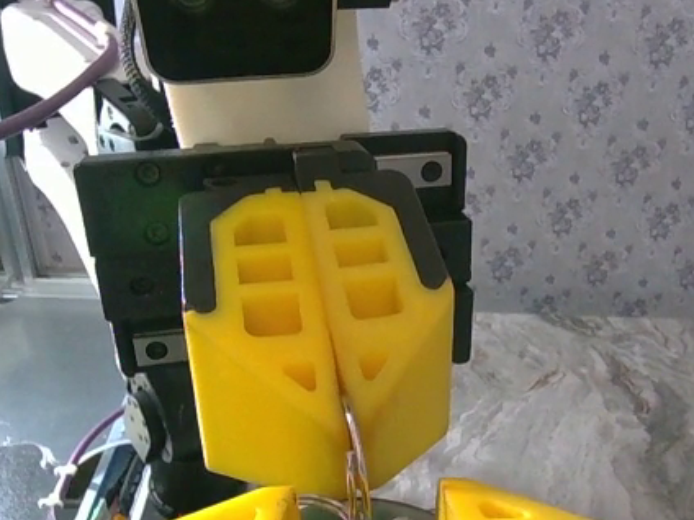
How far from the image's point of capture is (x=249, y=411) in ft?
0.353

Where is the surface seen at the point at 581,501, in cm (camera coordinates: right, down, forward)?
(18.4, 18.9, 48.9)

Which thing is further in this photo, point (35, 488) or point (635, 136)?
point (635, 136)

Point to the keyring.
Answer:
[356, 476]

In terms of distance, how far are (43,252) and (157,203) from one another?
64.8cm

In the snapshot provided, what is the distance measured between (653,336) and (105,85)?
608 millimetres

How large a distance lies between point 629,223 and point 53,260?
0.662 meters

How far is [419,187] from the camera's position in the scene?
178 millimetres

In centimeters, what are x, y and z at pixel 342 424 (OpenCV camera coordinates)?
(-0.1, 2.5, 9.8)

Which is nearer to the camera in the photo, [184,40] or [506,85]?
[184,40]

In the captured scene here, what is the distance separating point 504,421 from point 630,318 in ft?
0.814

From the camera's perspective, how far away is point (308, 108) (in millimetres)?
168

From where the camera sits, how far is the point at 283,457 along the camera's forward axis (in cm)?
10.7

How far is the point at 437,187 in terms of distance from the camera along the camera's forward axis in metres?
0.179

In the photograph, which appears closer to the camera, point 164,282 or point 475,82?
point 164,282

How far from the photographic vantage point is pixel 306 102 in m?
0.167

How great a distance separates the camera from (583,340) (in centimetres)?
67.2

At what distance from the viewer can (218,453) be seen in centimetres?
11.8
